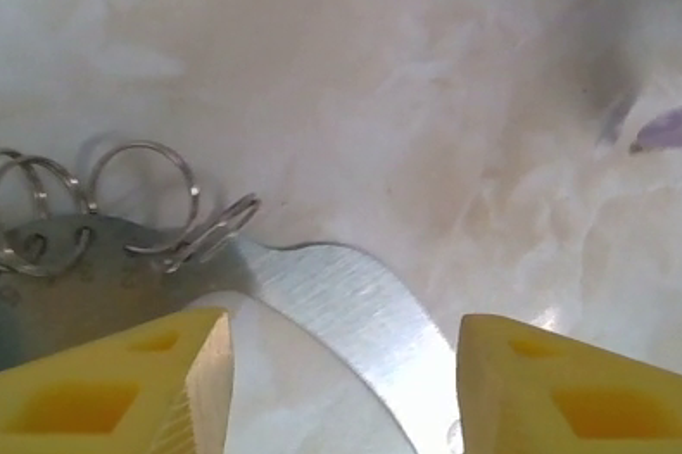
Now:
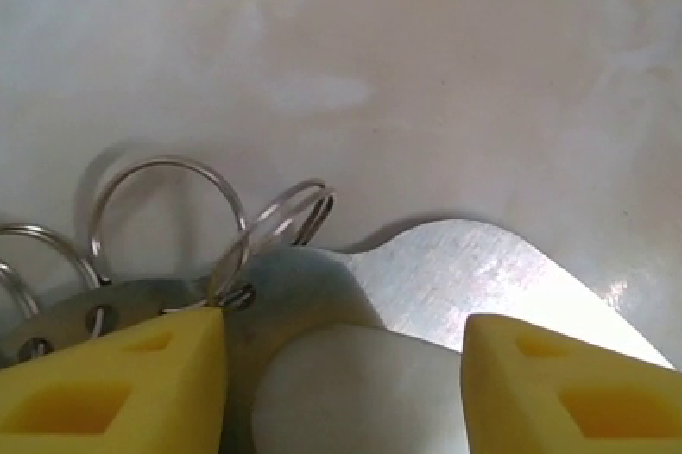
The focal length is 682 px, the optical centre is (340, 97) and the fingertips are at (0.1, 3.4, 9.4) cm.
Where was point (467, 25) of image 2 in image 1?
[275, 27]
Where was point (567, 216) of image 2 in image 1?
[336, 187]
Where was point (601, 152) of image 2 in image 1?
[376, 140]
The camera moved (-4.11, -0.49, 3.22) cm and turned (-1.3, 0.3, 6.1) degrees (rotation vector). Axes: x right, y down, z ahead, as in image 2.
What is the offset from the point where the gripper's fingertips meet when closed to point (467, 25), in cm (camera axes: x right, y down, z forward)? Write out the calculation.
Same point in image 1: (275, 27)
Lens distortion: small
With the camera's turn undone = (275, 27) rotated by (1.3, -0.3, -6.1) degrees = (263, 19)
Shift in x = 263 - 467 = -204 px
Pixels from centre = 263 - 340 = -77 px
Depth = (focal length × move right - pixels from centre × move ahead) / shift = (682 × (-4.11) - (-77) × 3.22) / (-204) = (-2803.02 - (-247.94)) / (-204) = -2555.08 / (-204) = 12.5 cm
Right of the camera = (x - centre x) × depth / focal length = (467 - 340) × 12.5 / 682 = 2.3 cm
Down from the camera = (y - centre y) × depth / focal length = (25 - 97) × 12.5 / 682 = -1.3 cm
From the fingertips = (right, down, depth) - fingertips = (2.3, -1.3, 12.5) - (0.1, 3.4, 9.4) = (2.2, -4.7, 3.1) cm
Between the fingers? no
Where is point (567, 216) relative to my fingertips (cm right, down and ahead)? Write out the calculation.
Same point in image 1: (336, 187)
Lens distortion: small
With the camera's turn undone = (336, 187) rotated by (1.3, -0.3, -6.1) degrees = (341, 171)
Shift in x = 341 - 567 = -226 px
Pixels from centre = 341 - 340 = 1 px
Depth = (focal length × move right - pixels from centre × move ahead) / shift = (682 × (-4.11) - 1 × 3.22) / (-226) = (-2803.02 - 3.22) / (-226) = -2806.24 / (-226) = 12.4 cm
Right of the camera = (x - centre x) × depth / focal length = (567 - 340) × 12.4 / 682 = 4.1 cm
Down from the camera = (y - centre y) × depth / focal length = (216 - 97) × 12.4 / 682 = 2.2 cm
From the fingertips = (right, down, depth) - fingertips = (4.1, 2.2, 12.4) - (0.1, 3.4, 9.4) = (4.0, -1.2, 3.0) cm
Between the fingers? no
